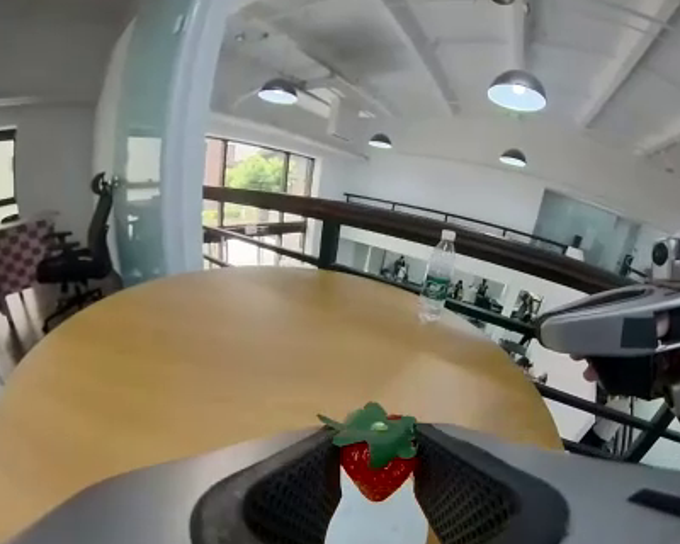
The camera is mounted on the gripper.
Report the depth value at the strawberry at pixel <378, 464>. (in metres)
0.08m
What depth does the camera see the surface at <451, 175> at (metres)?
5.52m
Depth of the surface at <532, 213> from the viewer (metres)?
4.77m
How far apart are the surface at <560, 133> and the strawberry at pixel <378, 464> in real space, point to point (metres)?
6.75m
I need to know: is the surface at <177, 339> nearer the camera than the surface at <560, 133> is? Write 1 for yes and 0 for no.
1
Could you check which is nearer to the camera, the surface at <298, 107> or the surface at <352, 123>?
the surface at <352, 123>
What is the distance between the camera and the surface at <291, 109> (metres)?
4.61m
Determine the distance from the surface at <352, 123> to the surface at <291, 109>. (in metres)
1.41m
